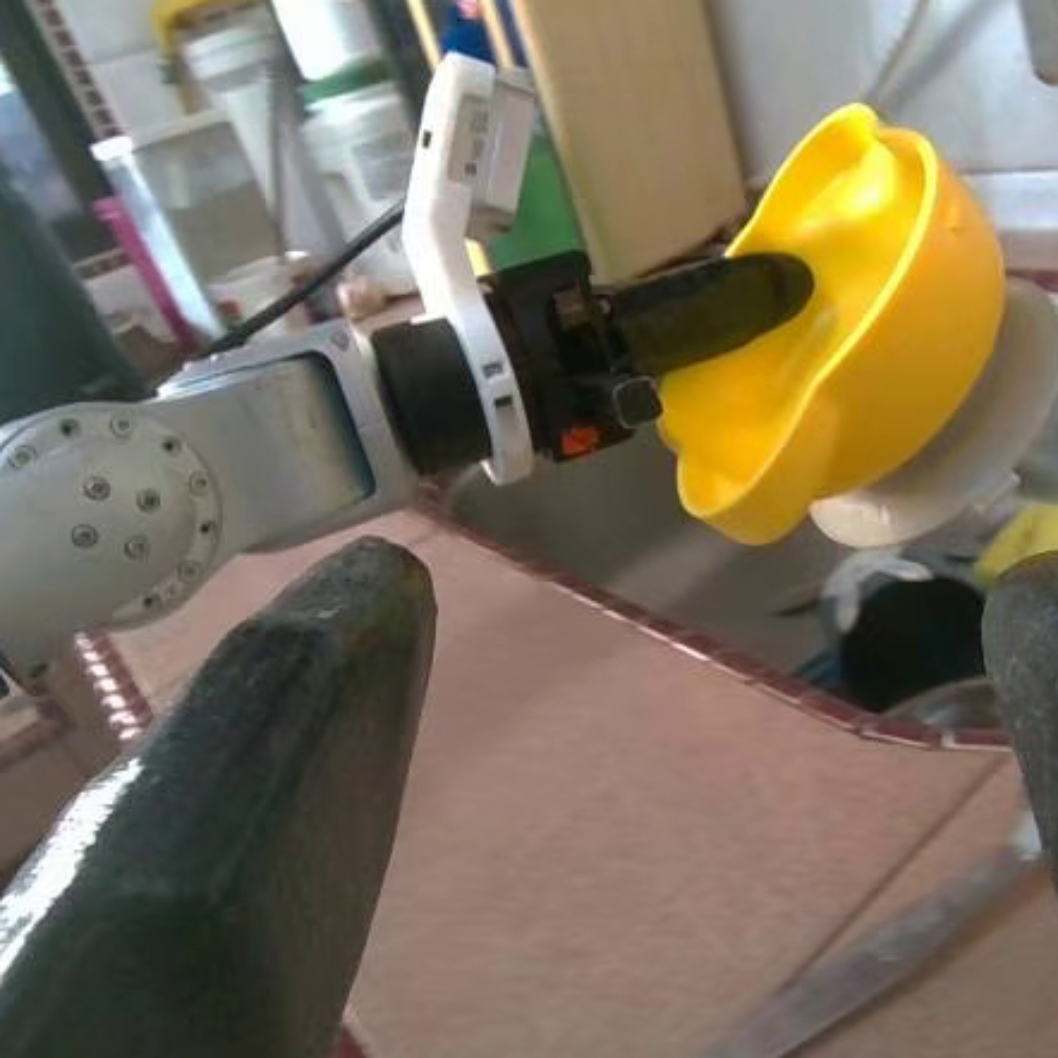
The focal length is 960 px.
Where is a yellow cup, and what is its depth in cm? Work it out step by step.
Pixel: (800, 417)
Opposite edges: (714, 525), (947, 169)
Size in pixels = sqrt((947 - 714)**2 + (525 - 169)**2) = 425 px
True size ~ 11.1 cm
Distance = focal length * true size / size in pixels = 960 * 11.1 / 425 = 25.1 cm
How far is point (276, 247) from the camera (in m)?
0.884
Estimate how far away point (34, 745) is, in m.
0.621
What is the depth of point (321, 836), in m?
0.068
